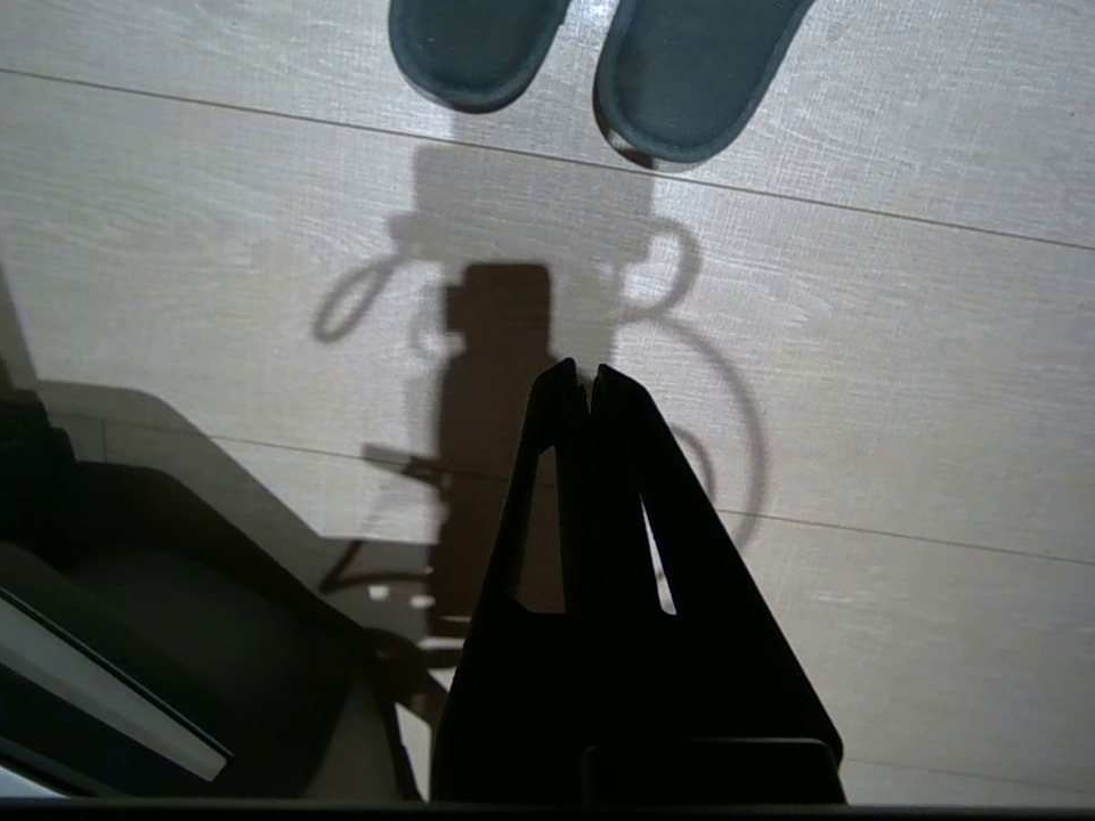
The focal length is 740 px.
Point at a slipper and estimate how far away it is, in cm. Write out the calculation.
Position in the image: (468, 43)
Opposite edges: (395, 56), (544, 56)
Size in the image = 544 − 395 = 149 px
True size ≈ 7.4 cm
Distance from the camera = focal length × true size ÷ size in the image = 740 × 7.4 ÷ 149 = 36.8 cm
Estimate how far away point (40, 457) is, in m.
0.435
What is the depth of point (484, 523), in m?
0.484
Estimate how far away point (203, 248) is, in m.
0.416
